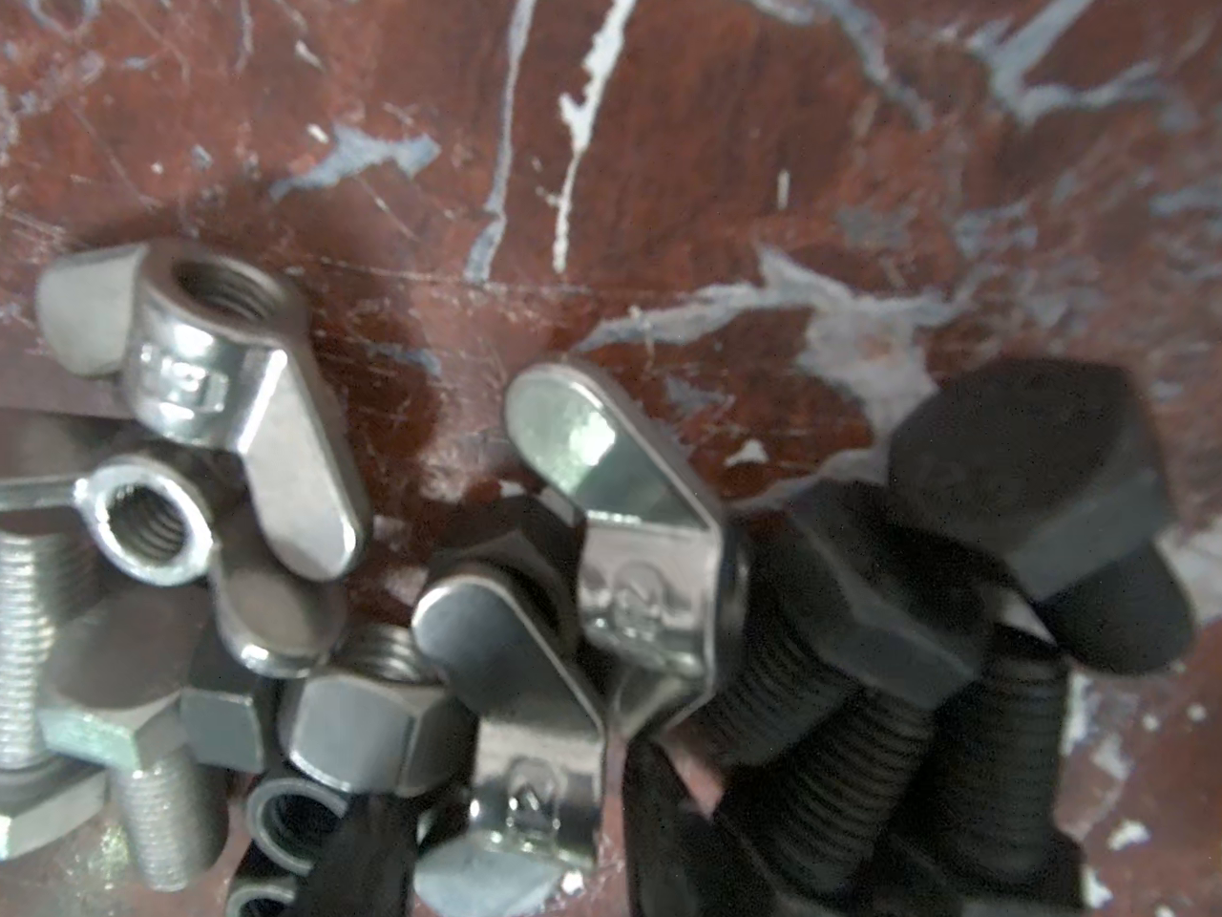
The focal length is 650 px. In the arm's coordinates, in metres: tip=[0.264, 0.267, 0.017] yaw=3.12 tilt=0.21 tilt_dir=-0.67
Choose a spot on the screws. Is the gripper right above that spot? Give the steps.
Screws: at (32, 649)
Where the gripper would land: (520, 767)
Error right in the picture: about -0.071 m
Error up in the picture: about 0.015 m
Picture right, in the arm's axes = (cos(yaw), sin(yaw)) = (cos(3.12), sin(3.12)) = (-1.000, 0.022)
Picture up, in the arm's axes = (-sin(yaw), cos(yaw)) = (-0.022, -1.000)
Move = error right * picture right + error up * picture up = -0.071 * (-1.000, 0.022) + 0.015 * (-0.022, -1.000) = (0.071, -0.017) m
New position = tip + move = (0.264, 0.267) + (0.071, -0.017) = (0.335, 0.250) m
Distance to move = sqrt(0.071^2 + (-0.017)^2) = 0.073 m
Lined up (within 0.02 m)? 0.073 >= 0.02, so no
